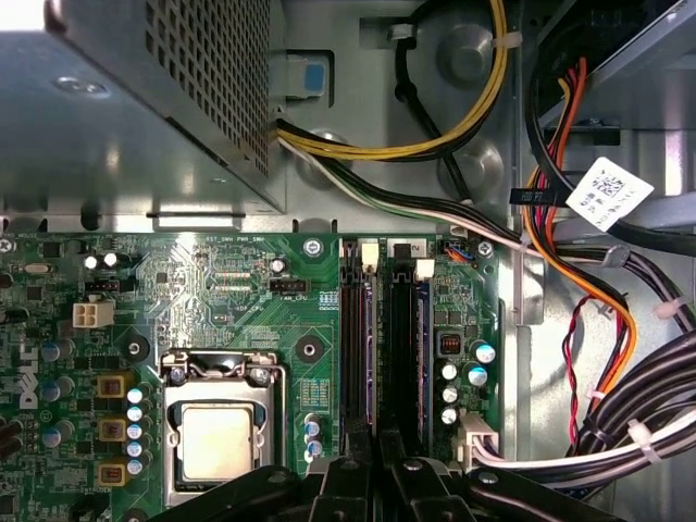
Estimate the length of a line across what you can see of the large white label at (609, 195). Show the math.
Real size ~ 1.3 cm
Edge pixels: (584, 177), (630, 211)
Size in the image = sqrt((630 - 584)**2 + (211 - 177)**2) = 57 px
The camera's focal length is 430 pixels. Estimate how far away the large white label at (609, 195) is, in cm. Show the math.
Depth = focal length * real size / size in the image = 430 * 1.3 / 57 = 9.8 cm
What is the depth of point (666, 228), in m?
0.105
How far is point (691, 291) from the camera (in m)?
0.200
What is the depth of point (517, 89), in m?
0.191
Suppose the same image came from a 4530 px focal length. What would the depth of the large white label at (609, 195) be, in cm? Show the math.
Depth = focal length * real size / size in the image = 4530 * 1.3 / 57 = 103.3 cm
